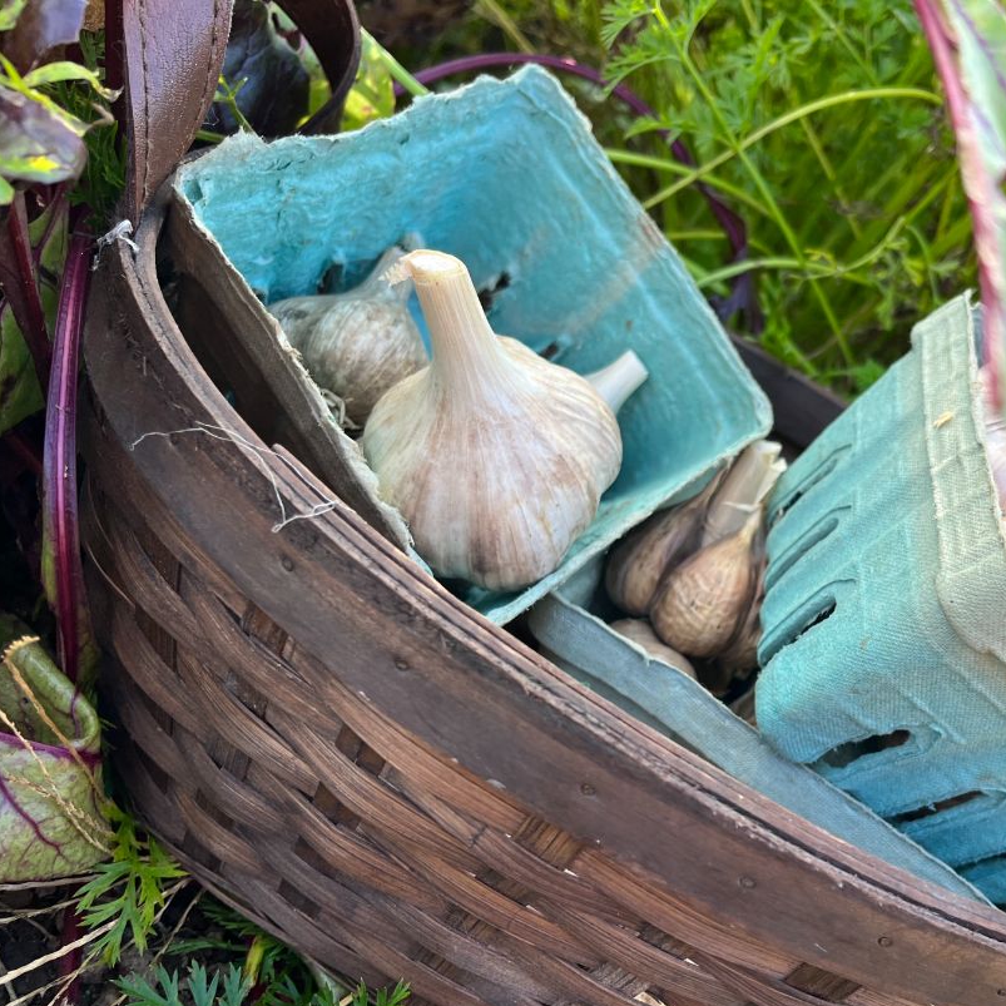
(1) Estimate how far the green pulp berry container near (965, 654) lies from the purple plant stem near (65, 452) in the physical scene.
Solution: Around 19.5 cm.
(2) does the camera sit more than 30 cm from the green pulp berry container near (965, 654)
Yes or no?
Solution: yes
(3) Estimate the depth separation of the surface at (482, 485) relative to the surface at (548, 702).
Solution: 8.2 cm.
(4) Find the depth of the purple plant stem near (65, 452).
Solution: Roughly 35.9 cm.
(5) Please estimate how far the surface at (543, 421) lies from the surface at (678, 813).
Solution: The distance is about 12.4 cm.
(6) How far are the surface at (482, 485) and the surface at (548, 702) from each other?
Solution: Around 9.5 cm, point to point.
